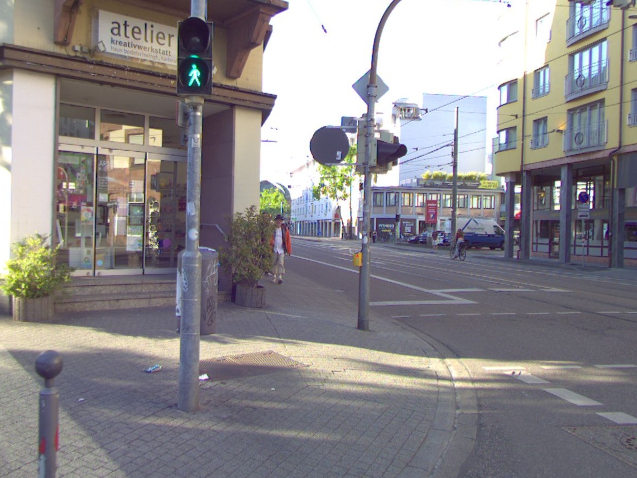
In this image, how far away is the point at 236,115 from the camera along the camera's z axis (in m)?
9.15

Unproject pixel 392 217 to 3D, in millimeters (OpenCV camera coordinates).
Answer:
(8628, -2513, 68873)

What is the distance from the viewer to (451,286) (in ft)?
49.6

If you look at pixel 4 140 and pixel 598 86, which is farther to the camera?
pixel 598 86

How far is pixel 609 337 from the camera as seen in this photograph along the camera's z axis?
336 inches

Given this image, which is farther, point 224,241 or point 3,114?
point 224,241

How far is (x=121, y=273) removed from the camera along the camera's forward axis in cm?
918

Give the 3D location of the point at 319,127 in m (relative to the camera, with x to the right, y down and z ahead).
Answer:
(-0.02, -1.63, 8.46)

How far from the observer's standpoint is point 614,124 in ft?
89.0

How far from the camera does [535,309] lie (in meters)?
11.4

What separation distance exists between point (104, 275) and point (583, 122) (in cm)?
2671

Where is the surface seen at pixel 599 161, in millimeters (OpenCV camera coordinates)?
(14737, -4013, 31791)

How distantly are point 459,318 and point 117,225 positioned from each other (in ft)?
20.2

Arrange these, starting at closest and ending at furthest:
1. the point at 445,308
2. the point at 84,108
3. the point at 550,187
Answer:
the point at 84,108 < the point at 445,308 < the point at 550,187

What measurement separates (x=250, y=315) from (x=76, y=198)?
353 cm

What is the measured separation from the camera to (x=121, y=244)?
9.82 meters

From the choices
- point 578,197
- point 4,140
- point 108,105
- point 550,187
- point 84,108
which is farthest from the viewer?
point 550,187

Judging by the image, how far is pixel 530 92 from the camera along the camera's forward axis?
33.2 meters

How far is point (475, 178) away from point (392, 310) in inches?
2508

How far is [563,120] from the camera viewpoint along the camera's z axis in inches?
1198

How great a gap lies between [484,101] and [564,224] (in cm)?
5061

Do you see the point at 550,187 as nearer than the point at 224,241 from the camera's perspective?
No

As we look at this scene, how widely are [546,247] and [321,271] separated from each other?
21.8 m
